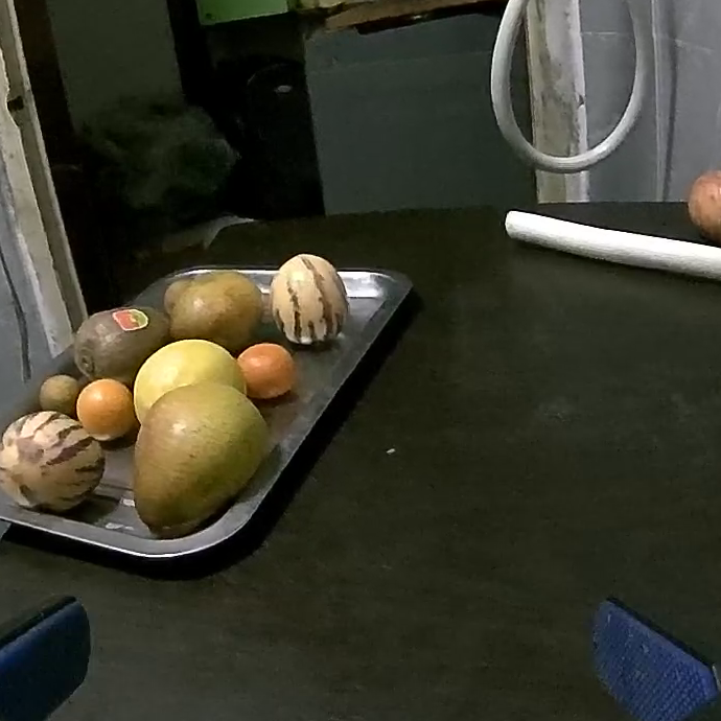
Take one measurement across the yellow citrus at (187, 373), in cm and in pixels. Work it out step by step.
Actual size ≈ 5.4 cm
Edges: (133, 390), (234, 359)
Apparent size = √((234 - 133)² + (390 - 359)²) = 106 px
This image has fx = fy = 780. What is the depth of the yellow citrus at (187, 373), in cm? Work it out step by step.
Depth = focal length × actual size / apparent size = 780 × 5.4 / 106 = 39.7 cm
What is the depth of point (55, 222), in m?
1.074
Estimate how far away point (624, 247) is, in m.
0.536
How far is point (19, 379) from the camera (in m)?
1.165
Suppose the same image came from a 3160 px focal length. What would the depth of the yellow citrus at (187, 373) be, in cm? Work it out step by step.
Depth = focal length × actual size / apparent size = 3160 × 5.4 / 106 = 161.0 cm
